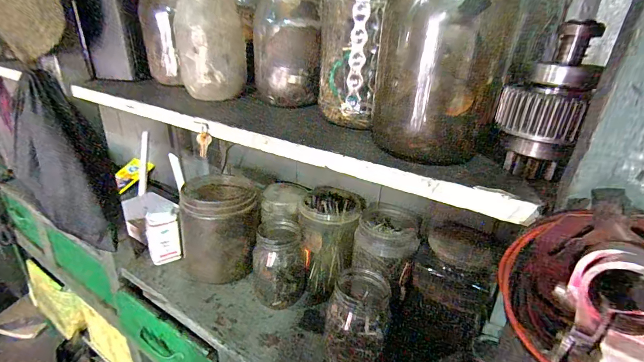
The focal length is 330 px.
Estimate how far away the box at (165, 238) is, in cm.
60.0
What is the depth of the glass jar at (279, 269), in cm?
53.2
